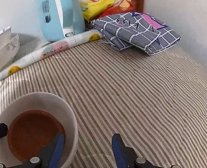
Estimate the camera's range to the brown bowl seen at (33, 134). Measure in cm. Leave out the unit. 12.4
What's the camera's distance to the white bowl seen at (44, 100)? Measure in cm. Leave out the unit. 15.8
Please estimate how far the point at (116, 41) lies from the brown bowl seen at (33, 134). Measure in cm. Leave out the unit. 29.4
For this image, is the point at (78, 134) less than 41 centimetres away from the camera? yes
What is the depth value of the point at (79, 146)? Measure in cm. Leave out the unit. 16.4
Of the two, the point at (43, 81) and the point at (116, 41), which is closest to the camera? point at (43, 81)
